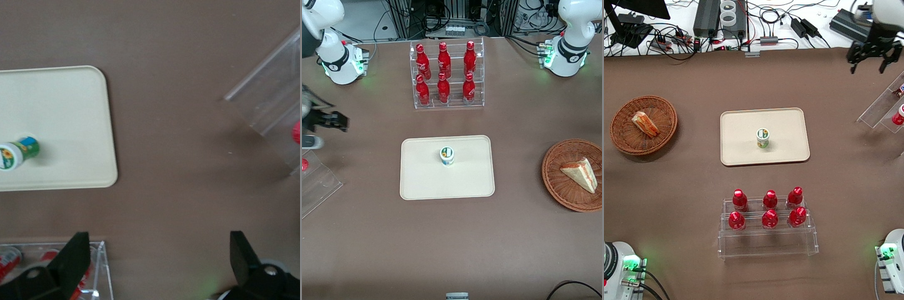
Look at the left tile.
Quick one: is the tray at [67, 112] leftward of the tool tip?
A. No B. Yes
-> B.
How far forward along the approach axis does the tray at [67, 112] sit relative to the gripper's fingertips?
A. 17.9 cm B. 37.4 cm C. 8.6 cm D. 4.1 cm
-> B.
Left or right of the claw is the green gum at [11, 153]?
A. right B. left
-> B.
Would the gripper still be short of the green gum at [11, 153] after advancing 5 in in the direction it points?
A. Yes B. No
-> A.
